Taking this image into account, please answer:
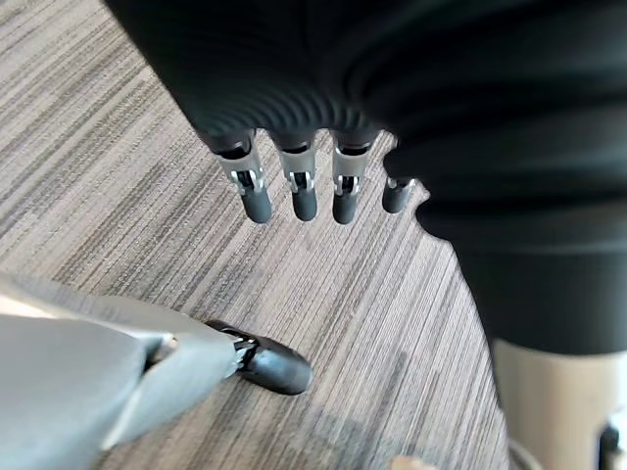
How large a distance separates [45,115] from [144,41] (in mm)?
628

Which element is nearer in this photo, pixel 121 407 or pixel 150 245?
pixel 121 407

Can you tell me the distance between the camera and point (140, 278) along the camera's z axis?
18.32 inches

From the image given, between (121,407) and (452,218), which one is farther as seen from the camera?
(121,407)

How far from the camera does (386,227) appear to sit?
0.583 metres

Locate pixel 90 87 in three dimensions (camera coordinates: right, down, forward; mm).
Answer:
(-408, -277, 521)

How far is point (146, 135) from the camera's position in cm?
52.2

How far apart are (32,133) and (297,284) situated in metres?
0.500

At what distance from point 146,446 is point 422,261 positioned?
0.533m

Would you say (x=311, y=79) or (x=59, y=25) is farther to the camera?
(x=59, y=25)

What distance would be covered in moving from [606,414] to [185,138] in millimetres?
610

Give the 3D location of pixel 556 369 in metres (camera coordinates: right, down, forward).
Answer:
(0.055, 0.029, 0.070)

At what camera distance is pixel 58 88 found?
1.667ft

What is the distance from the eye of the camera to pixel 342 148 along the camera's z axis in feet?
0.418

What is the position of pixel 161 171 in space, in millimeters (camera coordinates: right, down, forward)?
(-278, -126, 513)

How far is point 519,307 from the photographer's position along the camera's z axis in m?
0.067

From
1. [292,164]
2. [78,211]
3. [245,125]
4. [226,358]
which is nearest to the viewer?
[245,125]

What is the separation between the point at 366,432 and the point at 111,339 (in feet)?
1.452

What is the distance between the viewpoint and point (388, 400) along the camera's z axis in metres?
0.494

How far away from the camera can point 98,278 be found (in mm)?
453

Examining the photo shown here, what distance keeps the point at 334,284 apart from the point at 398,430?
0.256m

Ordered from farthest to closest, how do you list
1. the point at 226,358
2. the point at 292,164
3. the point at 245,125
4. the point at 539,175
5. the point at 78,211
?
the point at 78,211 > the point at 226,358 > the point at 292,164 > the point at 245,125 > the point at 539,175

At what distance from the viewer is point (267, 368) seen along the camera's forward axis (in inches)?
17.38
